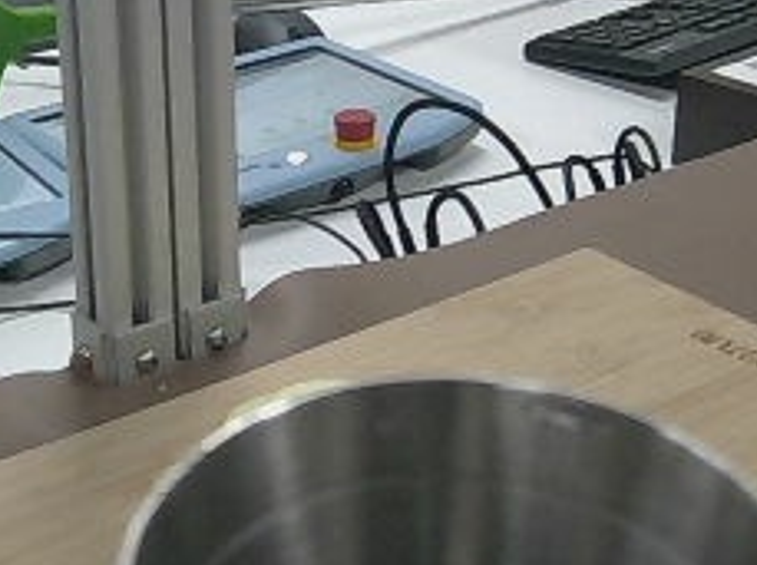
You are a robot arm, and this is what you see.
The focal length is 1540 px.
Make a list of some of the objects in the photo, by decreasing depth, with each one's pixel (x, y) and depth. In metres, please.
- blue control panel: [292, 153]; 1.052 m
- red emergency stop button: [355, 130]; 1.041 m

